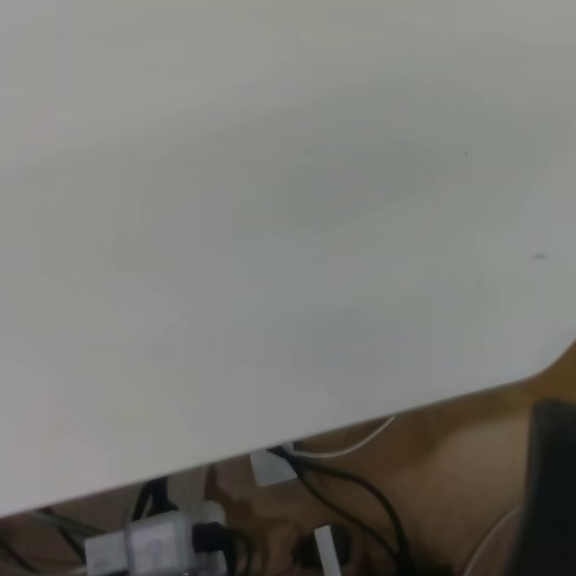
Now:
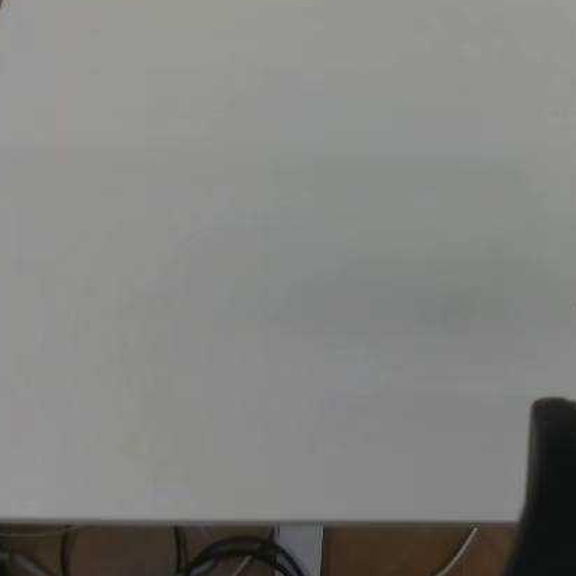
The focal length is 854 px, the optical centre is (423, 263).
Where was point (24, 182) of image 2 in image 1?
out of view
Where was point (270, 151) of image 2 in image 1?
[93, 63]
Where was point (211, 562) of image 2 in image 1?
hidden
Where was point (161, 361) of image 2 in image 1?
[43, 328]
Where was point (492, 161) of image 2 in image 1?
[344, 18]
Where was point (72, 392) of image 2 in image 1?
out of view
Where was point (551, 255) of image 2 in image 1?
[431, 111]
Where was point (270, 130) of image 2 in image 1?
[86, 38]
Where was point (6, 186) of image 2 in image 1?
out of view
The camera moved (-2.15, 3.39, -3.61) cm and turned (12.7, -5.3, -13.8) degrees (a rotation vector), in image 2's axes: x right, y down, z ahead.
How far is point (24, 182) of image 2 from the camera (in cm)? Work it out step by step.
Match in image 1: out of view, so can't triangulate
Estimated depth ≈ 53.9 cm
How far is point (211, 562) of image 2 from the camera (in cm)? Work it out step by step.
Match in image 1: hidden, so can't triangulate
Estimated depth ≈ 123.6 cm
